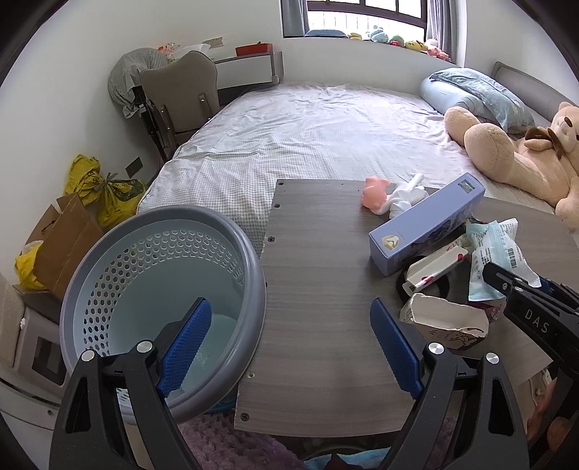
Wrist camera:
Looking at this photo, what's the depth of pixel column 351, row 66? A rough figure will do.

roughly 1.19 m

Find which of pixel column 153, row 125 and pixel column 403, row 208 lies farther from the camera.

pixel column 153, row 125

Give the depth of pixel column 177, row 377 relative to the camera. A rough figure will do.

roughly 0.07 m

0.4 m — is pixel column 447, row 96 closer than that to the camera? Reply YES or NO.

NO

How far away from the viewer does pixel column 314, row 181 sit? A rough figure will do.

roughly 0.31 m

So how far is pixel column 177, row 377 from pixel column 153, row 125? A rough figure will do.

roughly 1.55 m

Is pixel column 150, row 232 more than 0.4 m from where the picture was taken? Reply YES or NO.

NO

